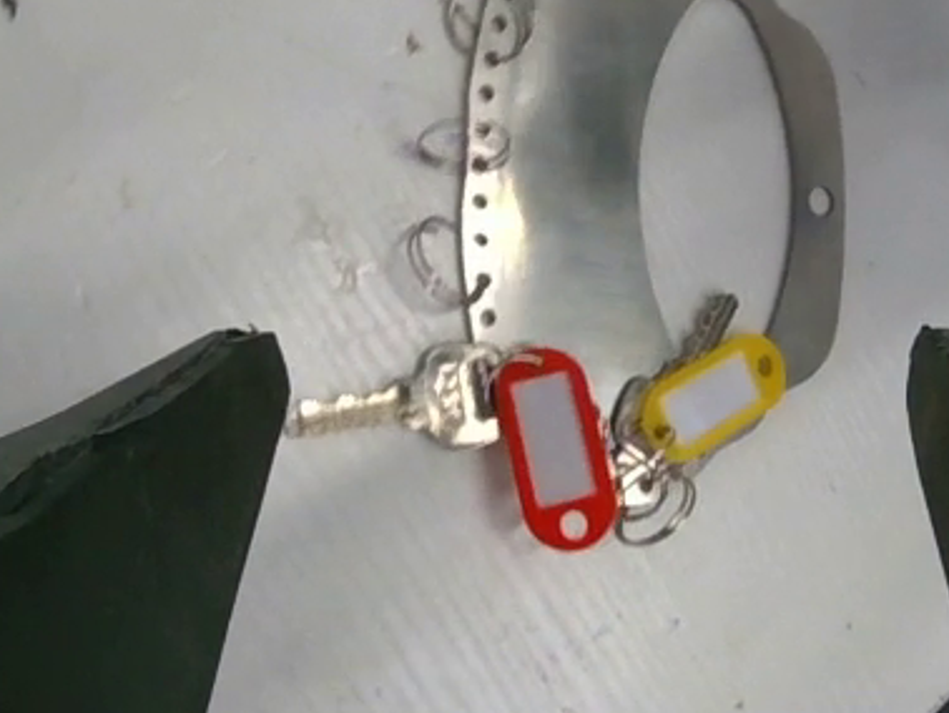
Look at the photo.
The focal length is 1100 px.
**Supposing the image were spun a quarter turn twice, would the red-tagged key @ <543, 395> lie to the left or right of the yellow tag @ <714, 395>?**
right

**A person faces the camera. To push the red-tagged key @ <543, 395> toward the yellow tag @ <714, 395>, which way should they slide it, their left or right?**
left

